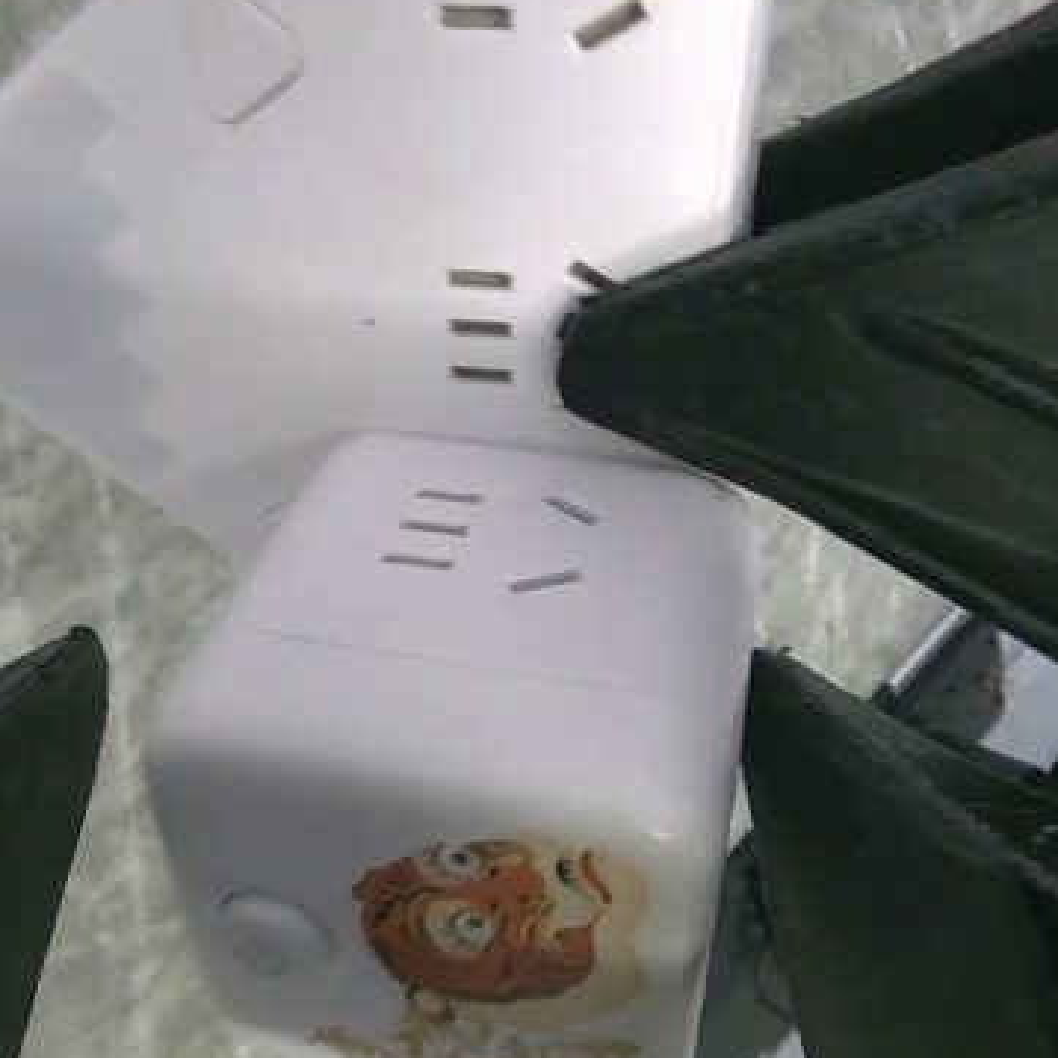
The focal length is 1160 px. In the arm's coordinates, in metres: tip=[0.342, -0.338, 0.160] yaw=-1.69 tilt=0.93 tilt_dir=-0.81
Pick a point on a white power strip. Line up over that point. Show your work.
White power strip: at (350, 146)
Where the gripper would land: (17, 503)
Offset right in the picture ≈ -0.012 m (measured in the arm's xy plane; from this camera angle, the point appears right of the landing spot)
Offset up in the picture ≈ 0.064 m
Picture right, in the arm's axes = (cos(yaw), sin(yaw)) = (cos(-1.69), sin(-1.69)) = (-0.119, -0.993)
Picture up, in the arm's axes = (-sin(yaw), cos(yaw)) = (0.993, -0.119)
Move = offset right × picture right + offset up × picture up = -0.012 × (-0.119, -0.993) + 0.064 × (0.993, -0.119) = (0.065, 0.004) m
New position = tip + move = (0.342, -0.338) + (0.065, 0.004) = (0.407, -0.334) m
Length of the move = √(0.065² + 0.004²) = 0.065 m
Lined up before moving (within 0.02 m)? 0.065 ≥ 0.02, so no
